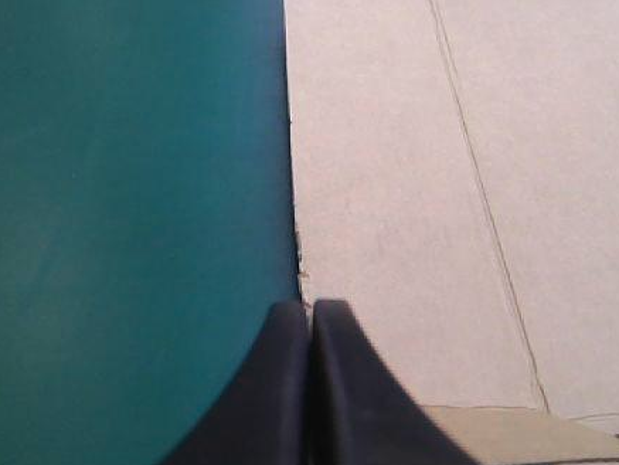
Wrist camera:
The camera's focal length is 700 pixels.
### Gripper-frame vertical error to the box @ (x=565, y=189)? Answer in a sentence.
In the gripper frame, the vertical correction needed to align with the box @ (x=565, y=189) is 6.8 cm down.

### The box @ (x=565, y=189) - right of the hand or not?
Yes

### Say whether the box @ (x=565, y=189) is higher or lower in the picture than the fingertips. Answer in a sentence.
The box @ (x=565, y=189) is higher in the picture.

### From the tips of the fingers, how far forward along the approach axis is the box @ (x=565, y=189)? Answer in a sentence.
The approach depth from the fingertips to the box @ (x=565, y=189) is about 23.6 cm.

